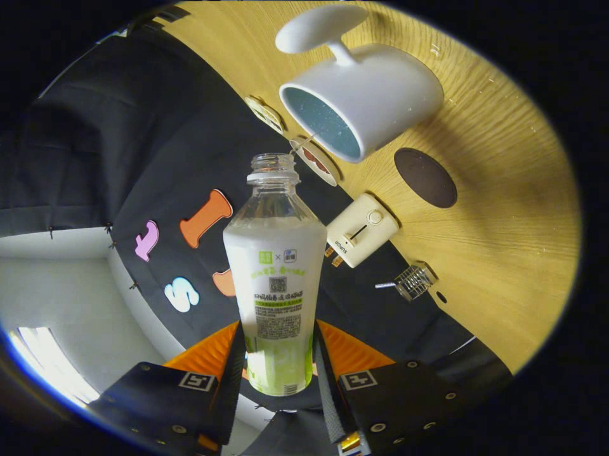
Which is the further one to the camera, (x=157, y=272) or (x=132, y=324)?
(x=132, y=324)

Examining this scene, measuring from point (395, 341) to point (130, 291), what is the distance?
2.632 m

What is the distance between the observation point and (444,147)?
0.118 m

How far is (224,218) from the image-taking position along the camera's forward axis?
79.2 centimetres

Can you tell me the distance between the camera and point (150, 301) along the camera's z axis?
0.967 metres

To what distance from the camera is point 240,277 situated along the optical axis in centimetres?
9.8

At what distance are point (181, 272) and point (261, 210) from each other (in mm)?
986

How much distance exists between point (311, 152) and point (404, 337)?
0.849m

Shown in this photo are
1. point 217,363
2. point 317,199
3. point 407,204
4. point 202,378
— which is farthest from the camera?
point 317,199

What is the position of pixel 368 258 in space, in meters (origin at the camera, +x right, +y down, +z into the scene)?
(0.227, 0.122, 0.705)

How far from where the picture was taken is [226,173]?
2.582 ft

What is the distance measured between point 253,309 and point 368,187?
1.060ft

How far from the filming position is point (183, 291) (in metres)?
0.867

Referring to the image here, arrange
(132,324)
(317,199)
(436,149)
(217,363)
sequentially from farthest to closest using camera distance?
(132,324)
(317,199)
(436,149)
(217,363)

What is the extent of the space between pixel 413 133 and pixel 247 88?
1.798 ft

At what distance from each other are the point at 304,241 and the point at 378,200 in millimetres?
312

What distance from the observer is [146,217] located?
90.9 centimetres

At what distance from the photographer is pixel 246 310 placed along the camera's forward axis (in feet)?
0.339

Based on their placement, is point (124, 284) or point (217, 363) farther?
point (124, 284)

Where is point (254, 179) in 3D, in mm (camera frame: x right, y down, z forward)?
(-26, -30, 106)

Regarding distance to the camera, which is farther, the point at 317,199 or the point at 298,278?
the point at 317,199

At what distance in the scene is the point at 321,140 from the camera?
0.389ft

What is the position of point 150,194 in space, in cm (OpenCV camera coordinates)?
(-83.5, -22.8, 89.7)
